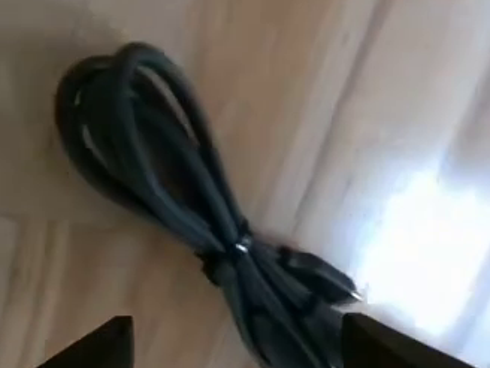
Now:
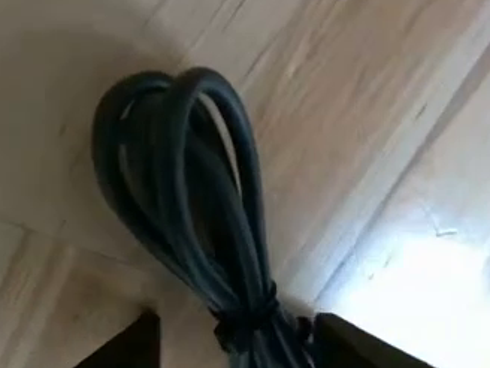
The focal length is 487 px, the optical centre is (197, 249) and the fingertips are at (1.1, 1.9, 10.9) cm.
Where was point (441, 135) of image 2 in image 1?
[367, 59]
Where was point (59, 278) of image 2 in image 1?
[61, 253]
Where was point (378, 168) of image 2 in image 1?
[317, 102]
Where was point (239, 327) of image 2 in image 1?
[223, 263]
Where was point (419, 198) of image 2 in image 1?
[360, 121]
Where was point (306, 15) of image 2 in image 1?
out of view
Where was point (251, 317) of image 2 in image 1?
[232, 253]
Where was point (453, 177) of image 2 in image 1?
[389, 94]
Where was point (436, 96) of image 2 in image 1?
[354, 27]
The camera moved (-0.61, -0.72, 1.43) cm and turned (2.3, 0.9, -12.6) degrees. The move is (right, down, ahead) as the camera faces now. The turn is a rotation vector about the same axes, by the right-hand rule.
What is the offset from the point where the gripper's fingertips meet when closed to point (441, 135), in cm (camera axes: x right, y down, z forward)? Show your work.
Match in image 1: (367, 59)
Lens distortion: small
With the camera's turn undone = (367, 59) rotated by (-2.3, -0.9, 12.6) degrees = (391, 122)
Disparity in x = 391 − 441 = -50 px
Pixels from centre = 391 − 197 = 194 px
Depth = (focal length × move right − pixels from centre × move ahead) / disparity = (487 × (-0.61) − 194 × 1.43) / (-50) = (-297.07 − 277.42) / (-50) = -574.49 / (-50) = 11.5 cm
Right of the camera = (x − centre x) × depth / focal length = (441 − 197) × 11.5 / 487 = 5.8 cm
Down from the camera = (y − centre y) × depth / focal length = (135 − 249) × 11.5 / 487 = -2.7 cm
From the fingertips = (right, down, depth) − fingertips = (5.8, -2.7, 11.5) − (1.1, 1.9, 10.9) = (4.7, -4.6, 0.6) cm
Would closing now pinch that exact spot? no
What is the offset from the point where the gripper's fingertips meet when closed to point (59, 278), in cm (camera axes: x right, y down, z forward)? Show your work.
Match in image 1: (61, 253)
Lens distortion: small
With the camera's turn undone = (61, 253) rotated by (-2.3, -0.9, 12.6) degrees = (53, 242)
Disparity in y = 242 − 278 = -36 px
Pixels from centre = 242 − 249 = -7 px
Depth = (focal length × move down − pixels from centre × move ahead) / disparity = (487 × (-0.72) − (-7) × 1.43) / (-36) = (-350.64 − (-10.01)) / (-36) = -340.63 / (-36) = 9.5 cm
Right of the camera = (x − centre x) × depth / focal length = (59 − 197) × 9.5 / 487 = -2.7 cm
Down from the camera = (y − centre y) × depth / focal length = (278 − 249) × 9.5 / 487 = 0.6 cm
From the fingertips = (right, down, depth) − fingertips = (-2.7, 0.6, 9.5) − (1.1, 1.9, 10.9) = (-3.8, -1.3, -1.4) cm
Would closing now pinch that exact spot? maybe
